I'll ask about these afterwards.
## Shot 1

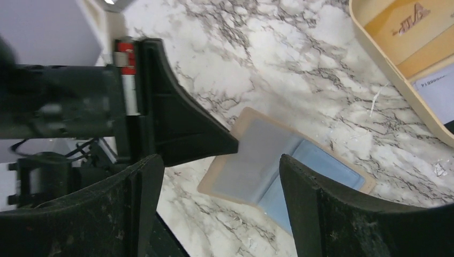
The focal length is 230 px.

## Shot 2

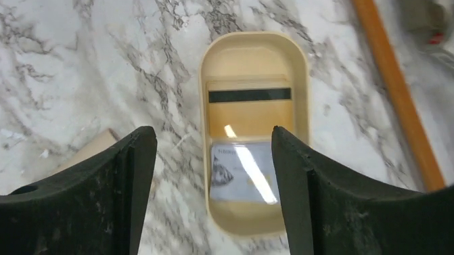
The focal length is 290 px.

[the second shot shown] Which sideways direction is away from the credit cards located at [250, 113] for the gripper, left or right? left
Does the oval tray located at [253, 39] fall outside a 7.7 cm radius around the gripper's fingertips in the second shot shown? Yes
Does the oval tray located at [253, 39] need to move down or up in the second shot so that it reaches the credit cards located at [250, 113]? down
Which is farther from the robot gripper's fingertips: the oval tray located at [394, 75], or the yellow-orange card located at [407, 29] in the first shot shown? yellow-orange card
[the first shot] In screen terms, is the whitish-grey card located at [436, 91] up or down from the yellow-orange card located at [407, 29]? down
